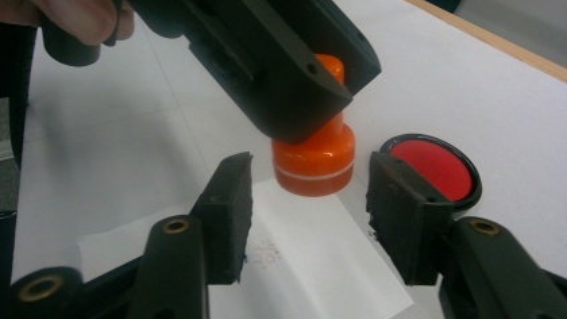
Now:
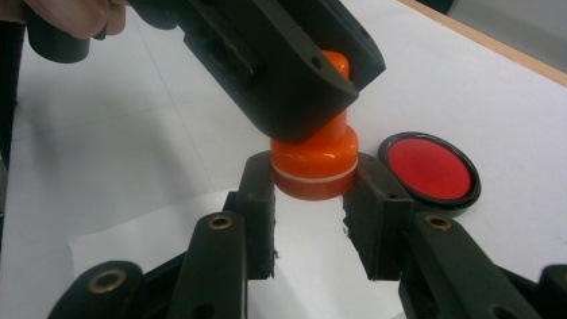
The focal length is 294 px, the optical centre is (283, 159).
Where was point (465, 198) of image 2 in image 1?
[466, 199]
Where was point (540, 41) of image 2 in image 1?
[552, 37]
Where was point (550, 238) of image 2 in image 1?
[551, 240]
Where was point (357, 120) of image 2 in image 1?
[355, 121]
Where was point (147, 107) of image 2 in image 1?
[153, 109]
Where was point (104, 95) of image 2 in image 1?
[112, 97]
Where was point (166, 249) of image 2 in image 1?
hidden
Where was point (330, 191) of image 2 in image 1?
moved
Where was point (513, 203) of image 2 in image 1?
[515, 205]
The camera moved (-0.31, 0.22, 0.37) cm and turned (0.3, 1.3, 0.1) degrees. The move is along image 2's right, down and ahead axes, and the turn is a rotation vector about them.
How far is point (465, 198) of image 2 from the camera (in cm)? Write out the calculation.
In image 1: (466, 199)
Lens distortion: small
Without the rotation = (466, 199) rotated by (-0.3, -1.3, -0.1) degrees = (457, 200)
Shift in x = 457 - 465 = -8 px, too small to triangulate
Depth ≈ 18.1 cm
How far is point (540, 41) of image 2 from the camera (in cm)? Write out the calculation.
In image 1: (552, 37)
Lens distortion: small
Without the rotation = (552, 37) rotated by (-0.3, -1.3, -0.1) degrees = (539, 41)
Shift in x = 539 - 540 = -1 px, too small to triangulate
Depth ≈ 128.0 cm
